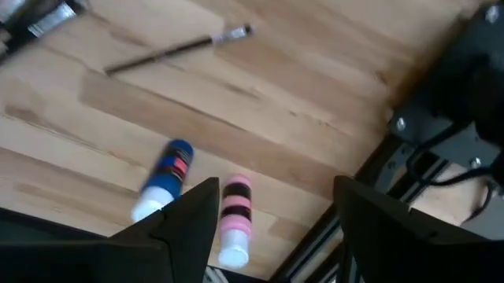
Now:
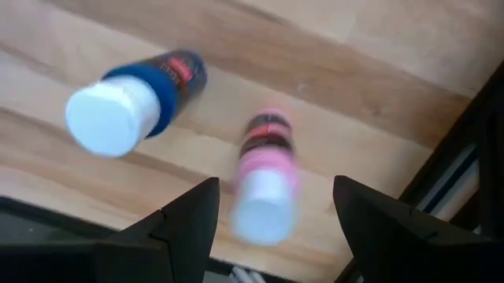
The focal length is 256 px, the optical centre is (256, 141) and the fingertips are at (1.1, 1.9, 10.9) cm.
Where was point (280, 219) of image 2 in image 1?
[242, 257]
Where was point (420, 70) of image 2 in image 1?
[323, 160]
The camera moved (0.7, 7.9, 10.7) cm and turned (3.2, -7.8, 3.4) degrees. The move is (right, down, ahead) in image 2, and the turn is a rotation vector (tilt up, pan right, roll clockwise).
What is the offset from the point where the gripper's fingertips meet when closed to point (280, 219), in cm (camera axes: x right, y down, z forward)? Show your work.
Same point in image 1: (242, 257)
Lens distortion: small
Corrected for the turn = (242, 257) rotated by (-3.2, 7.8, -3.4) degrees = (285, 275)
Shift in y = 275 - 219 = 56 px
Pixels from centre = 275 - 141 = 134 px
Depth = (focal length * move down - pixels from centre * move ahead) / shift = (256 * 7.9 - 134 * 10.7) / 56 = (2022.4 - 1433.8) / 56 = 588.6 / 56 = 10.5 cm
Right of the camera = (x - centre x) * depth / focal length = (280 - 256) * 10.5 / 256 = 1.0 cm
Down from the camera = (y - centre y) * depth / focal length = (219 - 141) * 10.5 / 256 = 3.2 cm
From the fingertips = (right, down, depth) - fingertips = (1.0, 3.2, 10.5) - (1.1, 1.9, 10.9) = (-0.1, 1.3, -0.4) cm
Would the fingertips close on that exact spot? maybe
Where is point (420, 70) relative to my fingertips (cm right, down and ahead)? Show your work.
Same point in image 1: (323, 160)
Lens distortion: small
Corrected for the turn = (323, 160) rotated by (-3.2, 7.8, -3.4) degrees = (364, 170)
Shift in y = 170 - 70 = 100 px
Pixels from centre = 170 - 141 = 29 px
Depth = (focal length * move down - pixels from centre * move ahead) / shift = (256 * 7.9 - 29 * 10.7) / 100 = (2022.4 - 310.3) / 100 = 1712.1 / 100 = 17.1 cm
Right of the camera ~ 11.1 cm
Down from the camera ~ -4.9 cm
From the fingertips = (right, down, depth) - fingertips = (11.1, -4.9, 17.1) - (1.1, 1.9, 10.9) = (10.0, -6.8, 6.2) cm
Would the fingertips close on that exact spot? no
